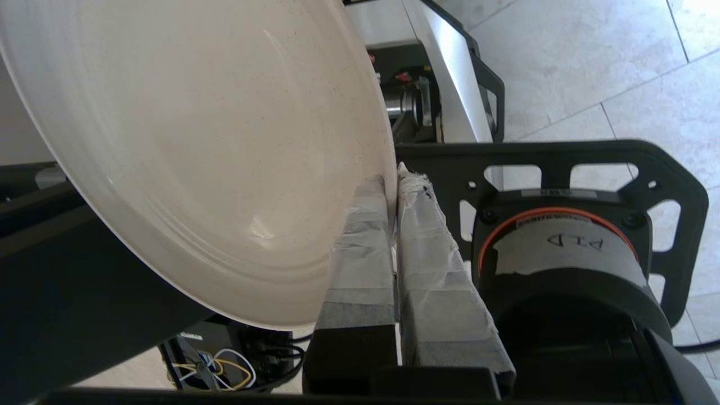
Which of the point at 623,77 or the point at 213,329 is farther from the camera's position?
the point at 623,77

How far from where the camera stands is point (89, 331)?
0.251 m

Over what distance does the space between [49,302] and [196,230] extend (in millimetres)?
113

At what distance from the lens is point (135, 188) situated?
20.9 centimetres

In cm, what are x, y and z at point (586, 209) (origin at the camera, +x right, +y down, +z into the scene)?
(13.4, 0.3, 21.6)

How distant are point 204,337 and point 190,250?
215 mm

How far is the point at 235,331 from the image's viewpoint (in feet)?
1.233

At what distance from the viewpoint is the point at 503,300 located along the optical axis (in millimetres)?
178

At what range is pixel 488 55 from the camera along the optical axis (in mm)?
987

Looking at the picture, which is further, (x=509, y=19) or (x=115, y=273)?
(x=509, y=19)

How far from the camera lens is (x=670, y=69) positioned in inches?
33.99

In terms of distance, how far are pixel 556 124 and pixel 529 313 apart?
39.14 inches

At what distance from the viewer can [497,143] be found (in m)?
0.243

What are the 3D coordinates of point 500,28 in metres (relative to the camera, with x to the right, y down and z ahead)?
(0.362, -0.460, 0.949)

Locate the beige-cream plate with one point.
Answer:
[197,140]

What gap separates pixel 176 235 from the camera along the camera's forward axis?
215mm

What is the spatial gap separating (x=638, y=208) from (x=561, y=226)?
5.3 cm

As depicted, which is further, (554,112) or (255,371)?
(554,112)
